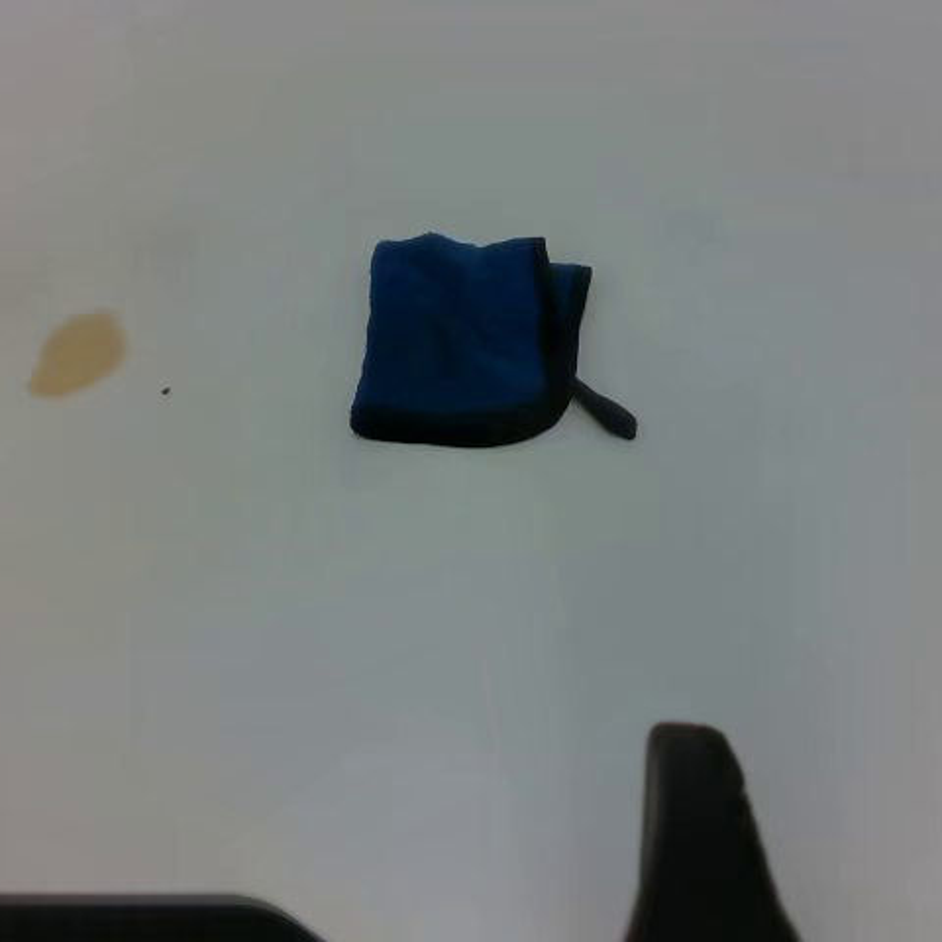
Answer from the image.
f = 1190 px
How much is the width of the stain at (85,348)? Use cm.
About 5.0 cm.
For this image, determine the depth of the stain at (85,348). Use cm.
About 61.6 cm.
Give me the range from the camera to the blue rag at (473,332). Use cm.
About 59.1 cm.
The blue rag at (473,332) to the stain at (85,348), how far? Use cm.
About 20.1 cm.
